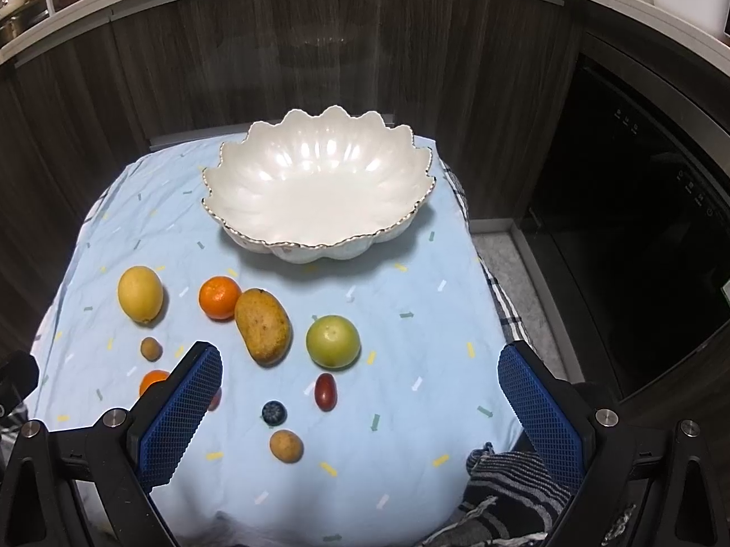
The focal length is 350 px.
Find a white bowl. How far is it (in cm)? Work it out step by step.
Location: (330, 185)
Opposite edges: (209, 194), (429, 174)
Span in pixels = sqrt((429 - 209)^2 + (194 - 174)^2) = 221 px
Actual span ≈ 26.8 cm
Depth = focal length * actual span / span in pixels = 350 * 26.8 / 221 = 42.4 cm
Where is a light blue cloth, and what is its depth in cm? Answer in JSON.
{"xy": [365, 487], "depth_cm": 22.6}
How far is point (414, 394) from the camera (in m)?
0.28
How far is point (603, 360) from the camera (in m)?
0.60
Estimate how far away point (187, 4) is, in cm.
48.1
